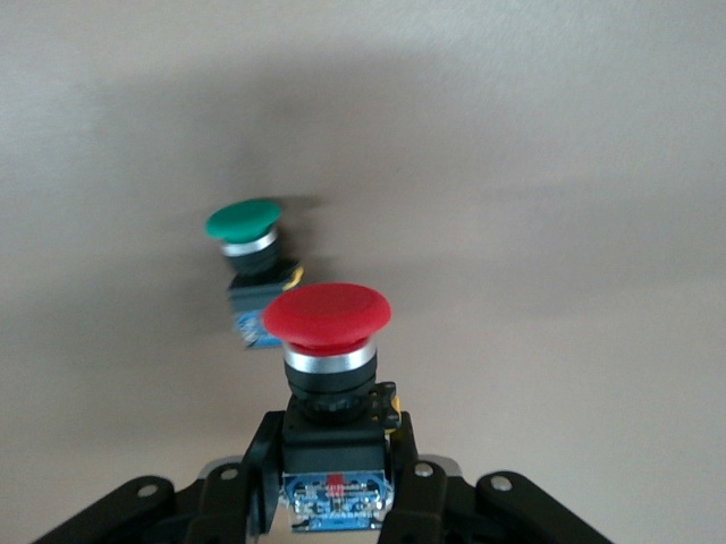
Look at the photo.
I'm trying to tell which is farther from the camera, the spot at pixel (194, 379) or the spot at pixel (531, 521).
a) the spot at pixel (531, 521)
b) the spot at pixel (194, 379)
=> b
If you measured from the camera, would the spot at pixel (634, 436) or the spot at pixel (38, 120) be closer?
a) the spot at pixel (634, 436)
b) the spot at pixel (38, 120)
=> b
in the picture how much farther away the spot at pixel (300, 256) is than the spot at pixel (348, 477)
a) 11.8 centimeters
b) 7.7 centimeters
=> a
